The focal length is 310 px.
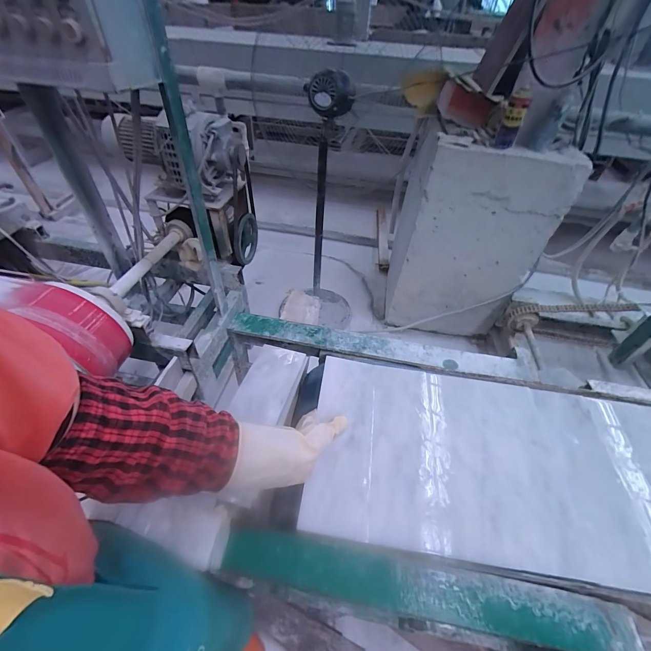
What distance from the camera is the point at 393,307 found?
1681mm

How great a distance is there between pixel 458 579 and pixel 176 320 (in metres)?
1.47

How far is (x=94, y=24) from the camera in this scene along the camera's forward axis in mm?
522

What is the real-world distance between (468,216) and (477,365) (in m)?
0.80

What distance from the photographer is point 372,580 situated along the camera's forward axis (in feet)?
1.37

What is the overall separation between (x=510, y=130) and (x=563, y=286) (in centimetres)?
142.7

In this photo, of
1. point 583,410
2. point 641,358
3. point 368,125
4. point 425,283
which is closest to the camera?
point 583,410

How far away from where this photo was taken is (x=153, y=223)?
1.21 meters

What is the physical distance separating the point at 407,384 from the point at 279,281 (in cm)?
157.8

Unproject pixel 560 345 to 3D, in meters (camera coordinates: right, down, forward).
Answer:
(1.261, 0.106, 1.674)

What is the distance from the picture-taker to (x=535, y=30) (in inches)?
39.18

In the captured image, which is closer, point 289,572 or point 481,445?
point 289,572

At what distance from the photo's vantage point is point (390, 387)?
59.8 centimetres

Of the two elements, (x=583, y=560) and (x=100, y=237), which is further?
(x=100, y=237)

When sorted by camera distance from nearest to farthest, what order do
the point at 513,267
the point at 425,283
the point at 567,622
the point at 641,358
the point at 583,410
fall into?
the point at 567,622 → the point at 583,410 → the point at 641,358 → the point at 513,267 → the point at 425,283

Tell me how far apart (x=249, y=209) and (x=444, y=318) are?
1.07 m

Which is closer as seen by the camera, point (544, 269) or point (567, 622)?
point (567, 622)

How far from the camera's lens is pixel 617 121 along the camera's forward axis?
1330mm

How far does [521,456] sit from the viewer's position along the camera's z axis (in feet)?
1.70

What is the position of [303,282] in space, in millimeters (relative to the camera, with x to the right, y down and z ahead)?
(-146, -286, 2084)

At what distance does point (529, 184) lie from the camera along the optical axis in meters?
1.19

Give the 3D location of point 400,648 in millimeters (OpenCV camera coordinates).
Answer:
(209, 902, 873)

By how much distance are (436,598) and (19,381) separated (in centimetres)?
51.7
